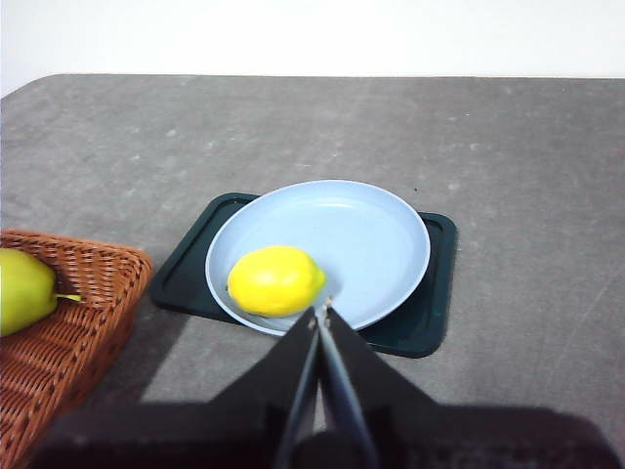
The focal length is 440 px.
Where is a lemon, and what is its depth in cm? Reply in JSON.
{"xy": [274, 281], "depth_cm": 33.6}
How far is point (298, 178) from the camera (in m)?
0.532
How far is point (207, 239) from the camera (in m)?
0.460
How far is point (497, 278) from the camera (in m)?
0.382
